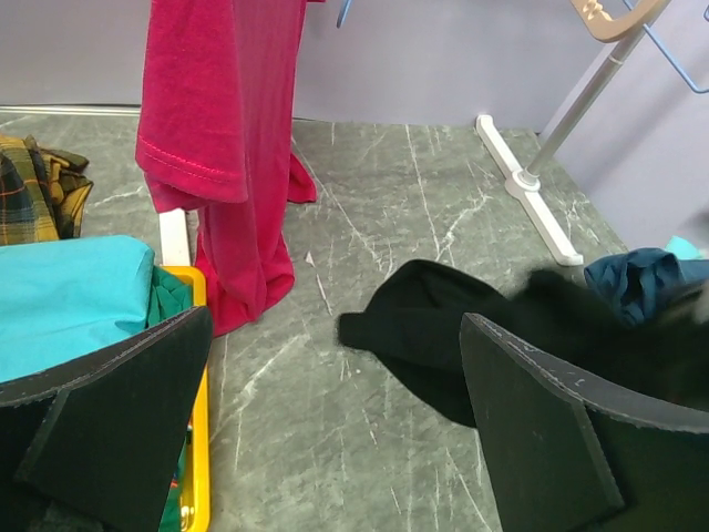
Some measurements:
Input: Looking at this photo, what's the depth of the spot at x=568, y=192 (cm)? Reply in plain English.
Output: In this image, the depth of the spot at x=568, y=192 is roughly 84.6 cm.
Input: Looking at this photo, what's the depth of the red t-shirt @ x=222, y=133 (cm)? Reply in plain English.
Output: In this image, the depth of the red t-shirt @ x=222, y=133 is roughly 26.3 cm.
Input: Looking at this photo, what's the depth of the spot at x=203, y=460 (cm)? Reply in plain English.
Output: In this image, the depth of the spot at x=203, y=460 is roughly 34.4 cm.
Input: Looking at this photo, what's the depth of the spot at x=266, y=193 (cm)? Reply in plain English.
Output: In this image, the depth of the spot at x=266, y=193 is roughly 54.8 cm.
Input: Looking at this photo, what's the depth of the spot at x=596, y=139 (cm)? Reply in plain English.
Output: In this image, the depth of the spot at x=596, y=139 is roughly 85.8 cm.
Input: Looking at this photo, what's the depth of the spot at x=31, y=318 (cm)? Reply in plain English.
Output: In this image, the depth of the spot at x=31, y=318 is roughly 36.2 cm.
